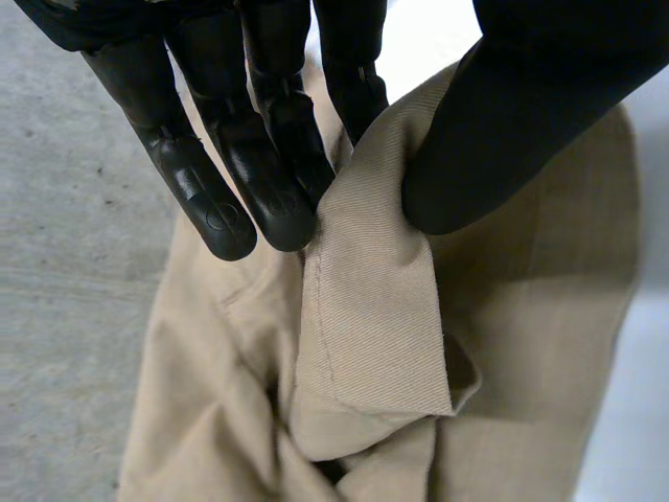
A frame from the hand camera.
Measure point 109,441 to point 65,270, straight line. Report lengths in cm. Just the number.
19.2
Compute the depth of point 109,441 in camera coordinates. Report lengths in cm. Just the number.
43.8
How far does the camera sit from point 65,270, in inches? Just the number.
17.6
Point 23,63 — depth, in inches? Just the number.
18.3
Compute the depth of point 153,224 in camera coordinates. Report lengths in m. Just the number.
0.501
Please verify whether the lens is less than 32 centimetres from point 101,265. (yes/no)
no
